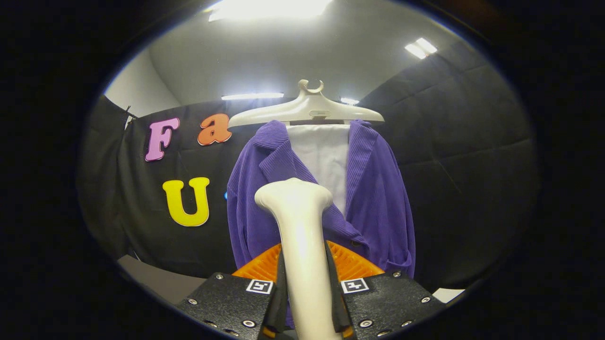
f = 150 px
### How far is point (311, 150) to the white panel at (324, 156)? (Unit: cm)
2.6 cm

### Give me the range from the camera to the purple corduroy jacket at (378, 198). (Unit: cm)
26.9 cm

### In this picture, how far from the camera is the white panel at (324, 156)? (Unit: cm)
28.8 cm

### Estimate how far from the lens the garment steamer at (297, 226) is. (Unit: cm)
12.7 cm

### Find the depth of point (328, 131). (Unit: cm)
29.6 cm

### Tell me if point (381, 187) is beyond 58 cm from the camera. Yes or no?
No

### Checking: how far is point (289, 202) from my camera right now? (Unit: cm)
14.8 cm

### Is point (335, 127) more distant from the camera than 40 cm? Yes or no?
No

